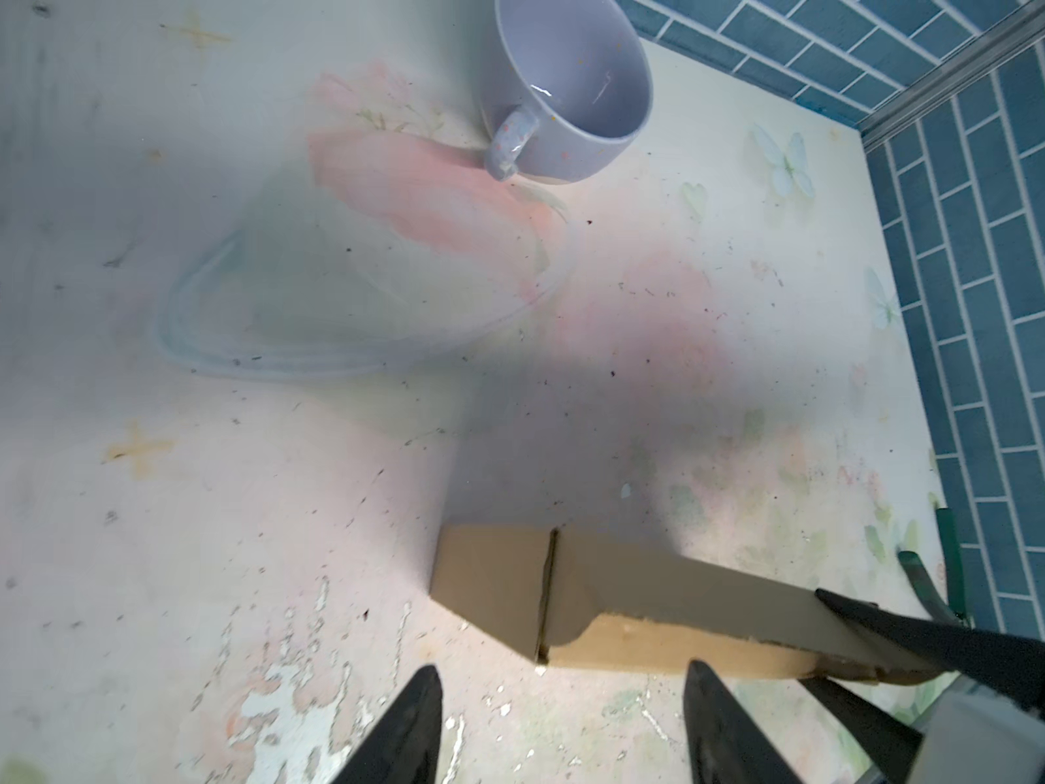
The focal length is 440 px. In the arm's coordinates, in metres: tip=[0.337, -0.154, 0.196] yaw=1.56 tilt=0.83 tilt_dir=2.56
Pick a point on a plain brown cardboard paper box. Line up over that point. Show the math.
Plain brown cardboard paper box: pixel (582, 600)
Spot straight below the gripper: (387, 585)
Offset right in the picture ≈ 0.026 m
Offset up in the picture ≈ 0.010 m (measured in the arm's xy plane; from this camera angle, the point appears below the landing spot)
Picture right, in the arm's axes = (cos(yaw), sin(yaw)) = (cos(1.56), sin(1.56)) = (0.011, 1.000)
Picture up, in the arm's axes = (-sin(yaw), cos(yaw)) = (-1.000, 0.011)
Move = offset right · picture right + offset up · picture up = 0.026 · (0.011, 1.000) + 0.010 · (-1.000, 0.011) = (-0.010, 0.026) m
Target = tip + move = (0.337, -0.154) + (-0.010, 0.026) = (0.327, -0.128) m
Distance to move = √((-0.010)² + 0.026²) = 0.028 m
Lined up before the move (within 0.02 m)? 0.028 ≥ 0.02, so no
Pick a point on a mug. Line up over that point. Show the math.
Mug: pixel (565, 77)
Spot straight below the gripper: (387, 585)
Offset right in the picture ≈ 0.098 m
Offset up in the picture ≈ 0.347 m
Picture right, in the arm's axes = (cos(yaw), sin(yaw)) = (cos(1.56), sin(1.56)) = (0.011, 1.000)
Picture up, in the arm's axes = (-sin(yaw), cos(yaw)) = (-1.000, 0.011)
Move = offset right · picture right + offset up · picture up = 0.098 · (0.011, 1.000) + 0.347 · (-1.000, 0.011) = (-0.346, 0.102) m
Target = tip + move = (0.337, -0.154) + (-0.346, 0.102) = (-0.009, -0.052) m
Distance to move = √((-0.346)² + 0.102²) = 0.361 m
Lined up before the move (within 0.02 m)? 0.361 ≥ 0.02, so no
